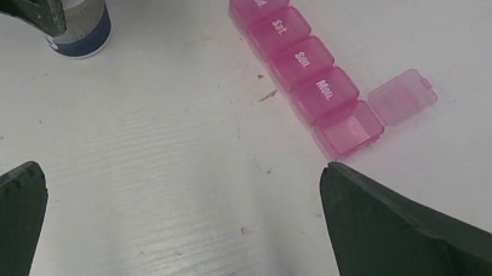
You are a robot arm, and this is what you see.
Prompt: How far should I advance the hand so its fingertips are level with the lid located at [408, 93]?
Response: 5.0 inches

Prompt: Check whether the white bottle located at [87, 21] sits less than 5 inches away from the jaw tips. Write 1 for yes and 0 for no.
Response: 0

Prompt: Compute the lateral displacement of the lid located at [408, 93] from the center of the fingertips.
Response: 5.8 inches right

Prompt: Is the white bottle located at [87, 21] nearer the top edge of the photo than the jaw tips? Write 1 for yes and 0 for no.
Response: 1

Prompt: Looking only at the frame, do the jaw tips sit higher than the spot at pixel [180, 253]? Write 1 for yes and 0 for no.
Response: 1

